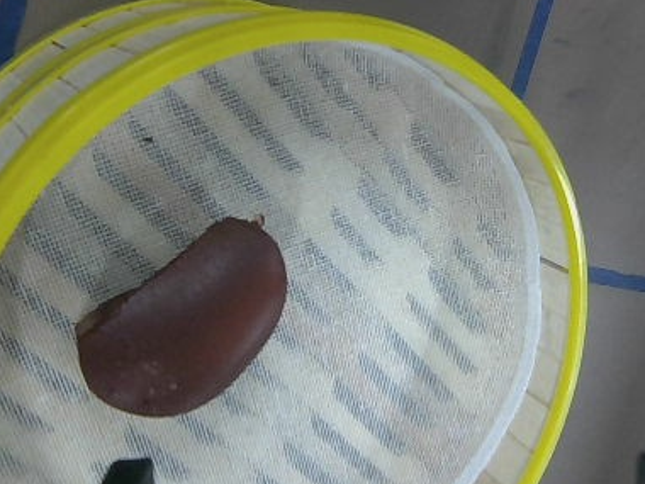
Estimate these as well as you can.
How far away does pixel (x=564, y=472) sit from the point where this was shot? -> 20.8 inches
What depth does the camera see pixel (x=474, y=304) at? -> 12.6 inches
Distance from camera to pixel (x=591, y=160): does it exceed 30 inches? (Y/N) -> N
